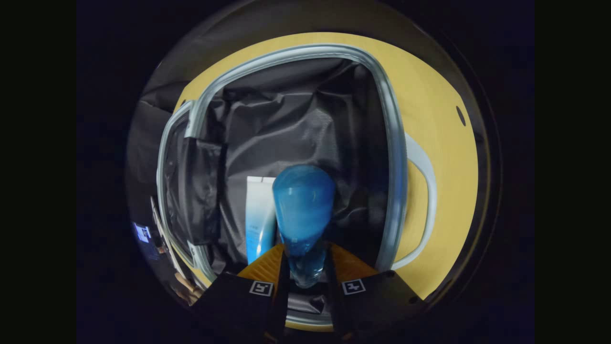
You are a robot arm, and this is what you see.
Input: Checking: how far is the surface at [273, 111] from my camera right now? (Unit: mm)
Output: 192
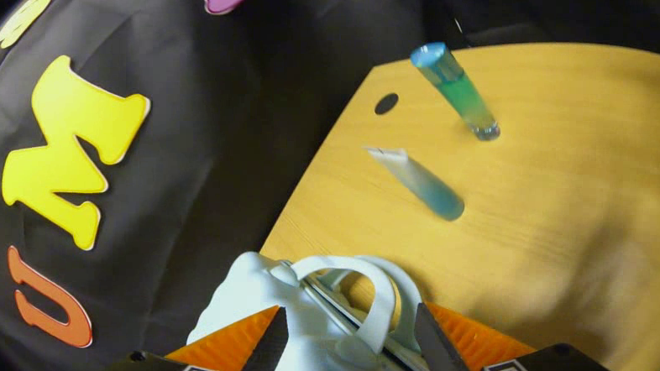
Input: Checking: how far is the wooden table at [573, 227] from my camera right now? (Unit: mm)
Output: 148
